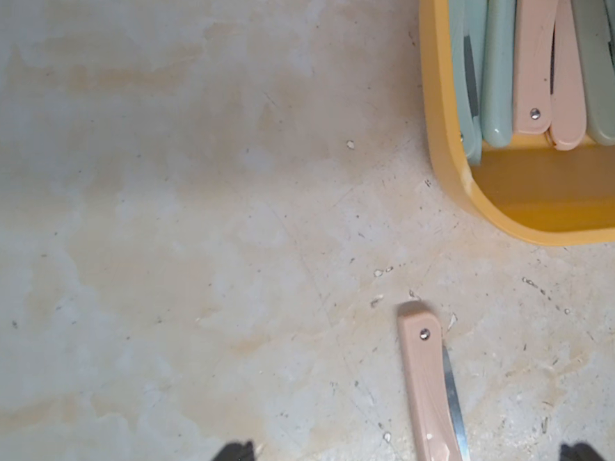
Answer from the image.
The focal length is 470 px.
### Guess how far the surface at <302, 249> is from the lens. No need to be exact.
24 cm

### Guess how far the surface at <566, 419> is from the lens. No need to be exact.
25 cm

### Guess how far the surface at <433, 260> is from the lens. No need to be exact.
24 cm

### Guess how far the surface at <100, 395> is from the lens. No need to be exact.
24 cm

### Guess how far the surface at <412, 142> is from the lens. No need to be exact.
24 cm

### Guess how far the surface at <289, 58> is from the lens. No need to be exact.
24 cm

